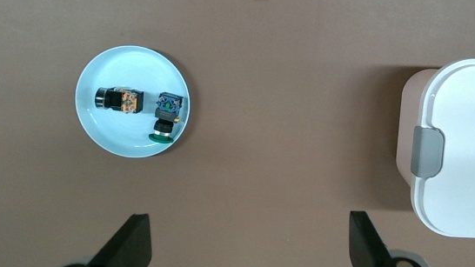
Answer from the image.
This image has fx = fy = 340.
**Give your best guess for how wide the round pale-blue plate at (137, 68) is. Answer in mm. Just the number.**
184

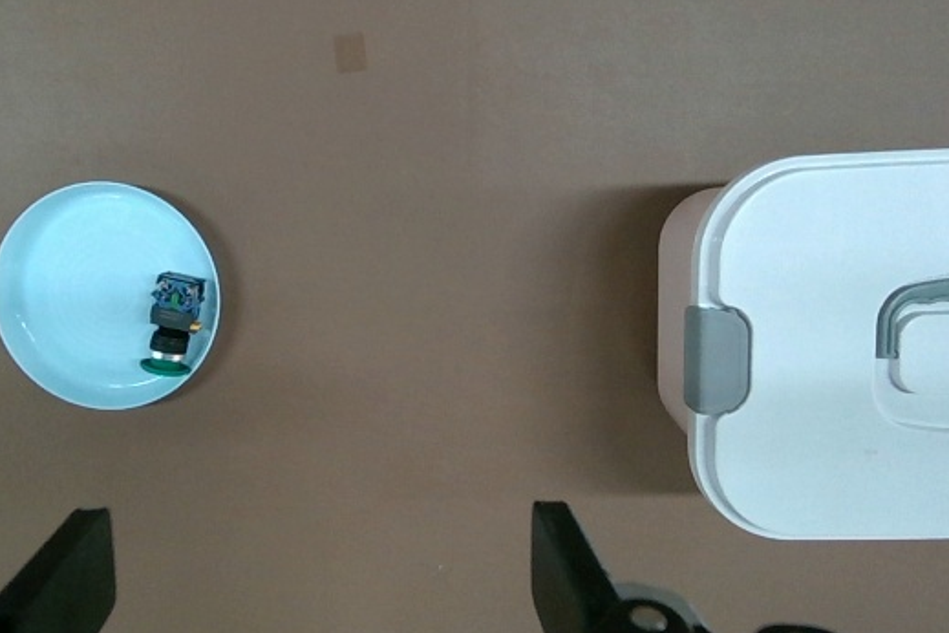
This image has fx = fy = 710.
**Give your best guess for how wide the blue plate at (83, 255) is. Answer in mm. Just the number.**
186

